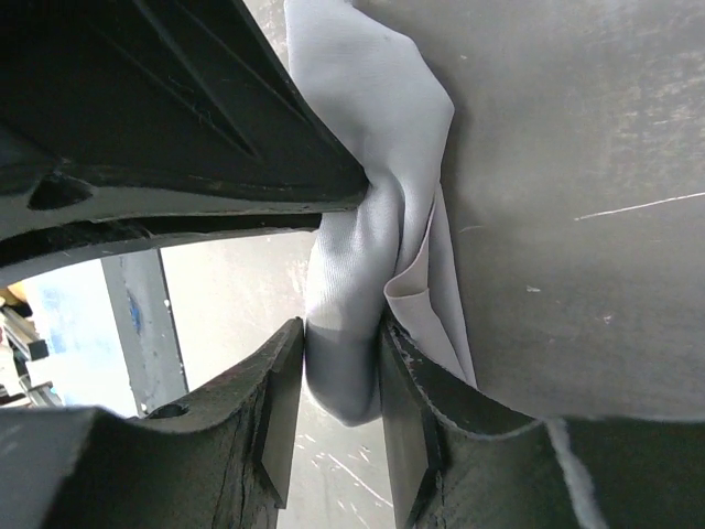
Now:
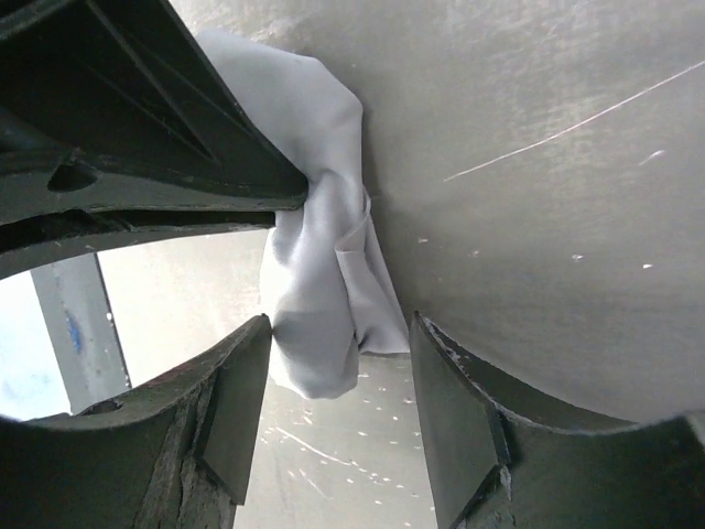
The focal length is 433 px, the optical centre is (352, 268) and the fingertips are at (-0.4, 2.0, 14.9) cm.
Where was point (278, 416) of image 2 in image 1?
[329, 442]
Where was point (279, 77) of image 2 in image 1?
[361, 54]
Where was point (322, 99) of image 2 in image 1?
[406, 90]
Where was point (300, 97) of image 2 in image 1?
[380, 82]
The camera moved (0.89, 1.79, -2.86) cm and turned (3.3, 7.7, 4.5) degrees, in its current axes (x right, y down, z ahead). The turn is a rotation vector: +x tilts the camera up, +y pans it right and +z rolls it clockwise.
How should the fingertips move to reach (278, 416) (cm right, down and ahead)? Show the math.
Match in image 1: (329, 442)
Lens distortion: small
Corrected for the turn = (329, 442) rotated by (-3.3, -7.7, -4.5) degrees = (284, 478)
Shift in y = 478 - 416 = 62 px
Pixels from centre = 478 - 268 = 210 px
Depth = (focal length * move down - pixels from centre * move ahead) / shift = (433 * 1.79 - 210 * (-2.86)) / 62 = (775.07 - (-600.6)) / 62 = 1375.67 / 62 = 22.2 cm
Right of the camera = (x - centre x) * depth / focal length = (278 - 352) * 22.2 / 433 = -3.8 cm
Down from the camera = (y - centre y) * depth / focal length = (416 - 268) * 22.2 / 433 = 7.6 cm
Offset = (right, down, depth) - fingertips = (-3.8, 7.6, 22.2) - (-0.4, 2.0, 14.9) = (-3.4, 5.6, 7.3) cm
Would the fingertips close on that exact spot? no
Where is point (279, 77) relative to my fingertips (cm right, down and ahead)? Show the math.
Match in image 1: (361, 54)
Lens distortion: small
Corrected for the turn = (361, 54) rotated by (-3.3, -7.7, -4.5) degrees = (288, 85)
Shift in x = 288 - 279 = 9 px, too small to triangulate
Estimated depth: about 14.6 cm
Right of the camera = (x - centre x) * depth / focal length = (279 - 352) * 14.6 / 433 = -2.5 cm
Down from the camera = (y - centre y) * depth / focal length = (77 - 268) * 14.6 / 433 = -6.4 cm
Offset = (right, down, depth) - fingertips = (-2.5, -6.4, 14.6) - (-0.4, 2.0, 14.9) = (-2.1, -8.4, -0.3) cm
Would the fingertips close on that exact spot? no
